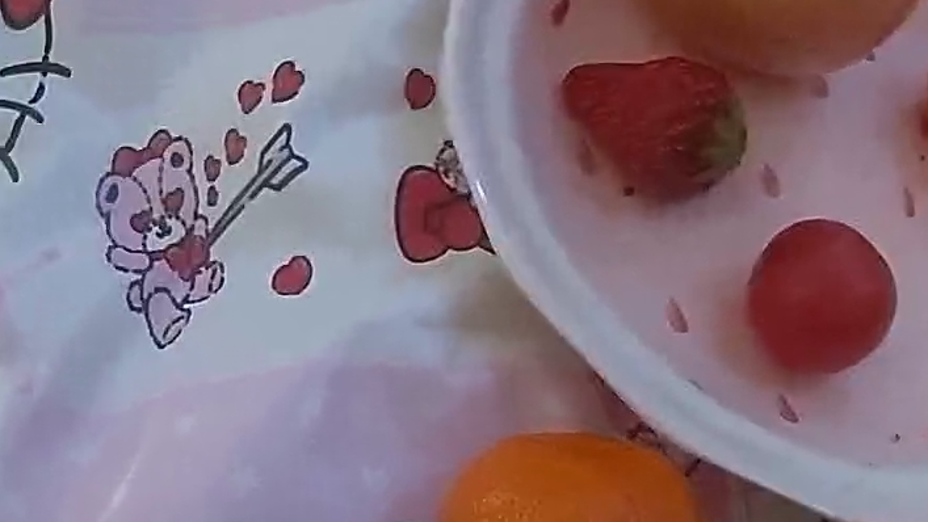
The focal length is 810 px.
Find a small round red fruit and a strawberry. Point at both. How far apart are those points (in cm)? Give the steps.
Small round red fruit: pixel (821, 301), depth ≈ 15.6 cm
Strawberry: pixel (667, 123), depth ≈ 15.8 cm
Gap in the image plane ≈ 4.7 cm
Depth gap = 15.8 - 15.6 = 0.2 cm
Straight-line distance = √(gap in the image plane² + depth gap²) = √(4.7² + 0.2²) = 4.7 cm
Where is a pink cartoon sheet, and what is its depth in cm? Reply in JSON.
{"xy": [11, 312], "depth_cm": 13.4}
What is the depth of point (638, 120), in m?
0.16
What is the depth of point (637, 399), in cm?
13.6
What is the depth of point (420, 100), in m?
0.17
